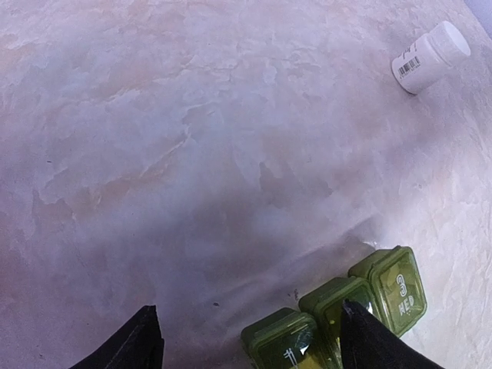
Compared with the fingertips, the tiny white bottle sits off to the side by 125mm to the right.
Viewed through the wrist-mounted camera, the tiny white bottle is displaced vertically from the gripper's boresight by 110mm up.
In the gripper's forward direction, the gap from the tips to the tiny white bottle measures 89mm.
